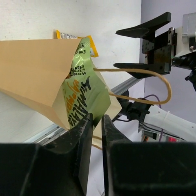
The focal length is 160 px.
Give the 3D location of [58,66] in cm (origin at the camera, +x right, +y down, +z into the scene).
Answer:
(-4.6, -3.6, 18.8)

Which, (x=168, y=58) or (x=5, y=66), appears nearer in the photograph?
(x=5, y=66)

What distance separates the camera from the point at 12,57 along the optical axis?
25.1 centimetres

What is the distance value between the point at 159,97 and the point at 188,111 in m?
0.160

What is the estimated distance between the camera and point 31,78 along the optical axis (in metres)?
0.204

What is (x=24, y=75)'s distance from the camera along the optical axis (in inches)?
8.48

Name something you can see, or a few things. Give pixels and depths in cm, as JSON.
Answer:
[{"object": "pale green packet", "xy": [83, 96], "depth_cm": 16.5}]

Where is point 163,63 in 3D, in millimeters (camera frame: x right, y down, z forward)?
(133, -70, 320)

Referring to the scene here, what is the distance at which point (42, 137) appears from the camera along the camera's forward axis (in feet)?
1.393

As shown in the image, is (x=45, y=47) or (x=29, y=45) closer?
(x=45, y=47)

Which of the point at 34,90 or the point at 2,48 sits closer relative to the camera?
the point at 34,90

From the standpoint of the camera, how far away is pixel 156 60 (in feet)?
1.171

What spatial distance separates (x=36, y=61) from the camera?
214 millimetres

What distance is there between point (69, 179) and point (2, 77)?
0.229 m

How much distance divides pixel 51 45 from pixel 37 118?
23.8 cm

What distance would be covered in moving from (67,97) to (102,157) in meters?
0.597

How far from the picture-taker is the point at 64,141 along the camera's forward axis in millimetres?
83

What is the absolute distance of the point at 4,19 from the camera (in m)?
0.297
